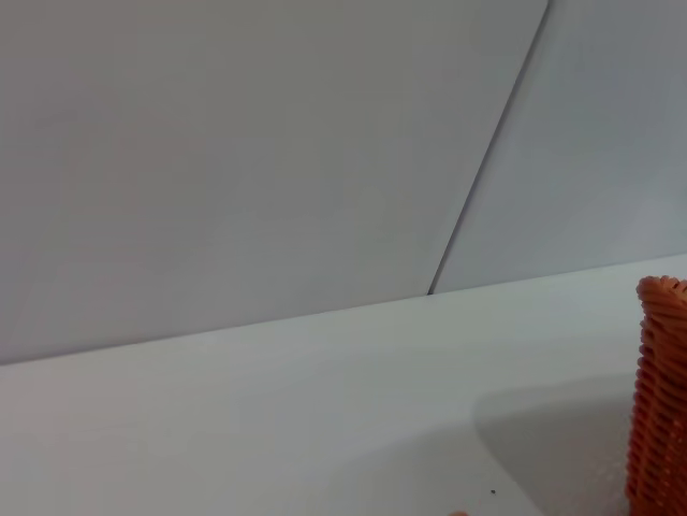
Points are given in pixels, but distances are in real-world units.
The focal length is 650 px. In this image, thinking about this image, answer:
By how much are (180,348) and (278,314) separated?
0.054m

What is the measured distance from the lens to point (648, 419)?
0.234 meters

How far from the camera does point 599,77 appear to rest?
1.188 ft

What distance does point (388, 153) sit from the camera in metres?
0.297

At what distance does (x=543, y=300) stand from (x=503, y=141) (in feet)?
0.436

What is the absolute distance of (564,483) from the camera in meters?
0.273

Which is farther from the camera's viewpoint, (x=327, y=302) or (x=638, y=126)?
(x=638, y=126)

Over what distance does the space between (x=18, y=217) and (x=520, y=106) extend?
0.240 meters

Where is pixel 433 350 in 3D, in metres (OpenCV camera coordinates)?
(0.050, 0.046, 0.337)

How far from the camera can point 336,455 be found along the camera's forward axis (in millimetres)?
251

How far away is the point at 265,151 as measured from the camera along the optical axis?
25.6 cm

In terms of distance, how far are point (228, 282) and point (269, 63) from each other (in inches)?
3.80

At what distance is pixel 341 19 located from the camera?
243mm

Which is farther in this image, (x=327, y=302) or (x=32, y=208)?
(x=327, y=302)

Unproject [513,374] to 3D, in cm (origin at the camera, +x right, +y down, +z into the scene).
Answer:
(9.1, 5.9, 33.8)

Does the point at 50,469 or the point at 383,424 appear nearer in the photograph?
the point at 50,469

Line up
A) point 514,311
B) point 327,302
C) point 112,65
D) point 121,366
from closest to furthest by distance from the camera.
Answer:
point 112,65 < point 121,366 < point 327,302 < point 514,311

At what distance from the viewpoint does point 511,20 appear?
0.972 ft

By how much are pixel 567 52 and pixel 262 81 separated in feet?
0.577

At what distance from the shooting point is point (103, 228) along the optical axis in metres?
0.234

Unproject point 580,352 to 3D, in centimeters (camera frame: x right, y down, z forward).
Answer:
(14.1, 5.3, 38.0)

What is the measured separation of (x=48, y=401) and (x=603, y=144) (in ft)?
1.112

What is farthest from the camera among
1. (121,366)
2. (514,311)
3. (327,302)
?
(514,311)
